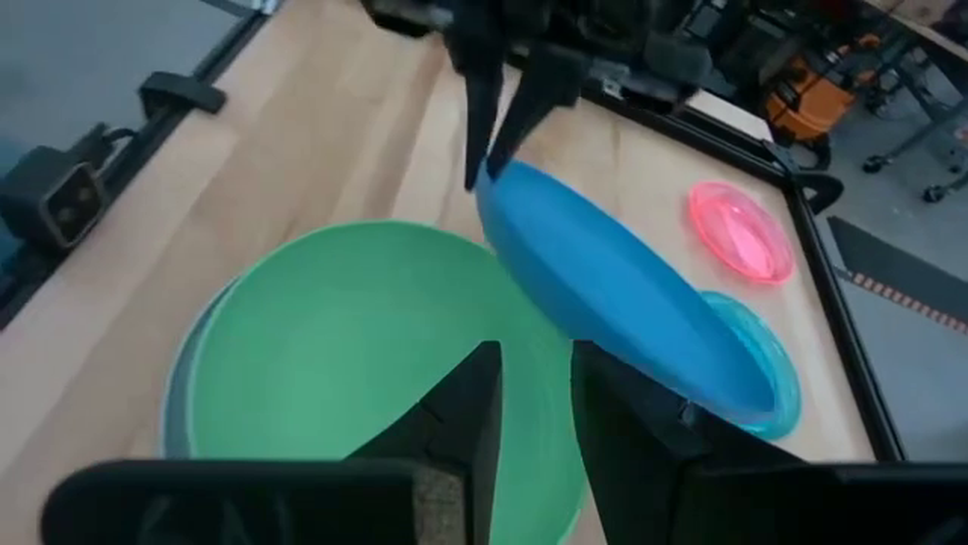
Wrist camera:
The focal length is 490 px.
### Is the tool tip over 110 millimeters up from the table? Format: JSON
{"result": true}

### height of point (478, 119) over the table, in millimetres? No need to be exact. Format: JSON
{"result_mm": 176}

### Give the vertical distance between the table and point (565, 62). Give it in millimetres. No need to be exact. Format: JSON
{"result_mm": 215}

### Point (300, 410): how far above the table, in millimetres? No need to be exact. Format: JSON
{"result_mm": 16}

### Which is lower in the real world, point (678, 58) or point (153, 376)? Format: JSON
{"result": "point (153, 376)"}

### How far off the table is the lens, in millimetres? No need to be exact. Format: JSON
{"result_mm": 331}

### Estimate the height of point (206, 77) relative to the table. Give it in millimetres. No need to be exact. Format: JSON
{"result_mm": 0}

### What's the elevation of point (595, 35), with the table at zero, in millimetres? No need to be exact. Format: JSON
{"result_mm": 230}

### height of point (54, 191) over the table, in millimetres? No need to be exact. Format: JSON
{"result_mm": 50}

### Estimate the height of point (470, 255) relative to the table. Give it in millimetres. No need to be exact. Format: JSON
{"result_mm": 43}

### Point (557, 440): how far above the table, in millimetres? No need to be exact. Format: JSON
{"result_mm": 28}

